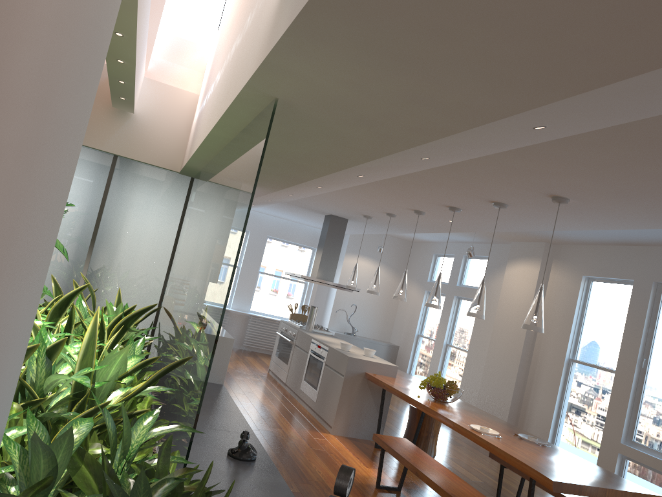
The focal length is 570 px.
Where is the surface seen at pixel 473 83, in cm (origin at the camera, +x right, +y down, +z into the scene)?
(47, -54, 190)

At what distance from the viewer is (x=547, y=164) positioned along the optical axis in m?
3.46

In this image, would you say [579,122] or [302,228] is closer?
[579,122]

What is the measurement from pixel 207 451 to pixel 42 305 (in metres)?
2.62

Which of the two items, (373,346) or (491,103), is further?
(373,346)

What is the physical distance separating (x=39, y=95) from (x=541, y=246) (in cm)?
688

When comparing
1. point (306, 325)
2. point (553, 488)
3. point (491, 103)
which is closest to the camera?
point (491, 103)

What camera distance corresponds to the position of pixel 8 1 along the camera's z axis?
5.05 ft

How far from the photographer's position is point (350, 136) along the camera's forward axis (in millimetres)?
2915

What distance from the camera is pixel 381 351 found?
413 inches

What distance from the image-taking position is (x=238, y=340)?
34.7ft

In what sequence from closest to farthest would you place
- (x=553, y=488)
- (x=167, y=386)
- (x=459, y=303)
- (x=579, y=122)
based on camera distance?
(x=579, y=122), (x=553, y=488), (x=167, y=386), (x=459, y=303)

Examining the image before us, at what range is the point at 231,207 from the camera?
2.99 m

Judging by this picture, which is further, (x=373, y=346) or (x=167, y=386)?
(x=373, y=346)

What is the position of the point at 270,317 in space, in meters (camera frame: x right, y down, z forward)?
(-1.14, 1.30, 10.79)

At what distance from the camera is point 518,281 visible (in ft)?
25.3

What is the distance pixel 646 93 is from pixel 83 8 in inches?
68.9

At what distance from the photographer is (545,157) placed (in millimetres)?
3334

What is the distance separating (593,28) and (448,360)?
8192 mm

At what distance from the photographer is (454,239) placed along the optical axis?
9.20 m

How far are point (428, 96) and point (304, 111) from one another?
74 centimetres

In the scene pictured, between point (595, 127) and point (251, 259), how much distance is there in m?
8.48

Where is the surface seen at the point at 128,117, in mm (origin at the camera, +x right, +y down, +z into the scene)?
(-1993, -1287, 5638)
